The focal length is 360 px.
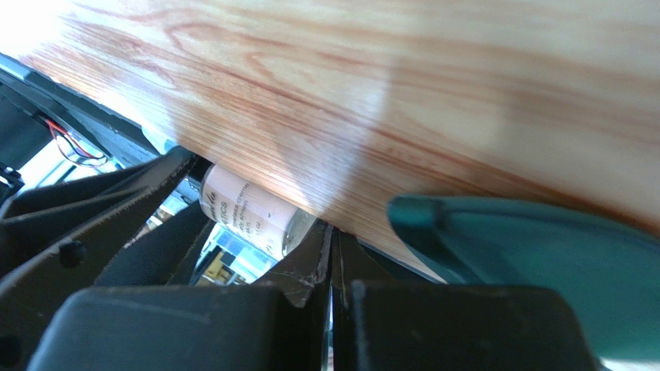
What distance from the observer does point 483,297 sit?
3.4cm

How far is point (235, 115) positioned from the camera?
0.299 feet

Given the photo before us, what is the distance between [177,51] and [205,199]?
0.087m

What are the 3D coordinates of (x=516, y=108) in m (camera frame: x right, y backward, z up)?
(0.021, -0.039, 0.009)

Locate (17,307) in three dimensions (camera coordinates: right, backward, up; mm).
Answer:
(-81, -93, -32)

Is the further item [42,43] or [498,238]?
[42,43]

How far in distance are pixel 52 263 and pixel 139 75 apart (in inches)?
2.45

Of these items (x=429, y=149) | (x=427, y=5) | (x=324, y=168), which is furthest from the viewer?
(x=324, y=168)

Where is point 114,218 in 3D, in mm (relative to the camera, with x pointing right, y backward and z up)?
(-78, -129, -12)

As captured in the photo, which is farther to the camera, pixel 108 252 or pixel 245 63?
pixel 108 252

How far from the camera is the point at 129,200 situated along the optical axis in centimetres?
13.8

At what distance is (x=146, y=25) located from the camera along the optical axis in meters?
0.077

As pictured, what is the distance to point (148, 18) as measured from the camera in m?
0.074

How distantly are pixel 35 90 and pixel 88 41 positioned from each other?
26.2 centimetres

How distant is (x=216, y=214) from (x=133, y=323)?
0.415 feet

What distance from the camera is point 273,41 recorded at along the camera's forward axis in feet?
0.181

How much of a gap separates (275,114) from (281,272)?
37 mm

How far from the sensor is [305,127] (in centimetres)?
7.4

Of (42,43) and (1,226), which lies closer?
(1,226)

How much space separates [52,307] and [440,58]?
12.2 centimetres

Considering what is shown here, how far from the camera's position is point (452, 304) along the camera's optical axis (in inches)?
1.30

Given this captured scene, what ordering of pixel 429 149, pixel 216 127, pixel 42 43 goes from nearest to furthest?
pixel 429 149
pixel 216 127
pixel 42 43

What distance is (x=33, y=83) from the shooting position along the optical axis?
0.301m
